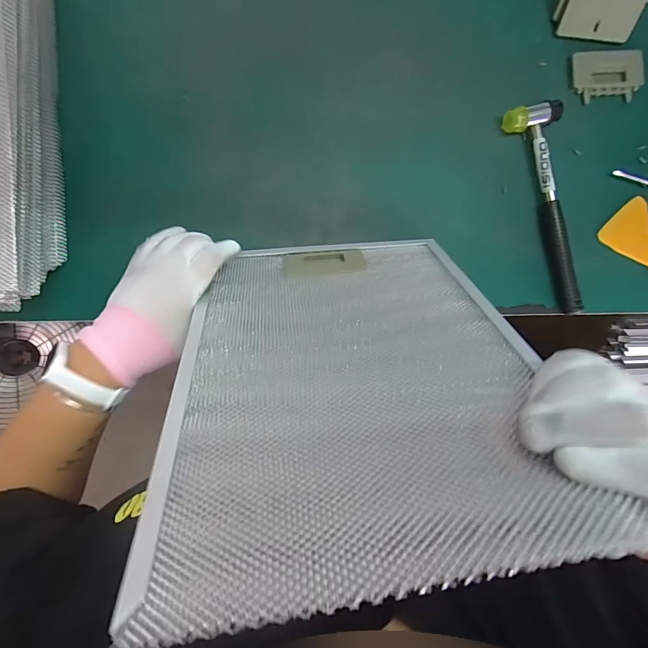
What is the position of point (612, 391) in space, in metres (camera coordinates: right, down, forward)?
(0.146, 0.034, 0.190)

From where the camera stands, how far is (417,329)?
0.322 metres

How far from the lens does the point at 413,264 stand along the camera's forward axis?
0.389m

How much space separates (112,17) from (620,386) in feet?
1.817

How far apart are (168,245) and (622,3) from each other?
22.21 inches

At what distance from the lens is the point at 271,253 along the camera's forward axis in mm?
419

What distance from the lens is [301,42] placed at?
0.437 m

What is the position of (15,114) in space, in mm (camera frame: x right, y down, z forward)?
(-282, -191, 343)

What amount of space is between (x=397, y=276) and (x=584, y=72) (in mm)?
339

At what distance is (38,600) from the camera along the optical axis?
7.47 inches

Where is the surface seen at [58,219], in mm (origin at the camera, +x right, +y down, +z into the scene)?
(-287, -114, 406)

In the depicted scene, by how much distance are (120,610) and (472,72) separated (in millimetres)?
588

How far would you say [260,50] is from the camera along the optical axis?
0.426 m

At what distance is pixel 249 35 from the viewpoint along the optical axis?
1.393 ft

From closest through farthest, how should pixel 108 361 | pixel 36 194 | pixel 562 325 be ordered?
pixel 108 361 < pixel 36 194 < pixel 562 325

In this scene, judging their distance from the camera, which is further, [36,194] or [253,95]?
[253,95]

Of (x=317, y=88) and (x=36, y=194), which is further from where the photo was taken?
(x=317, y=88)

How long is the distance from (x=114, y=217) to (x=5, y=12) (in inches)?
7.39

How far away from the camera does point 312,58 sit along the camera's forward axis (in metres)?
0.440

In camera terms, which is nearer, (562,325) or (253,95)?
(253,95)

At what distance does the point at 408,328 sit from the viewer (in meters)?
0.325

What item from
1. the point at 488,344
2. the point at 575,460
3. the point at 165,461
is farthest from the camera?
the point at 488,344

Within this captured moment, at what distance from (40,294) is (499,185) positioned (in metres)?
0.527
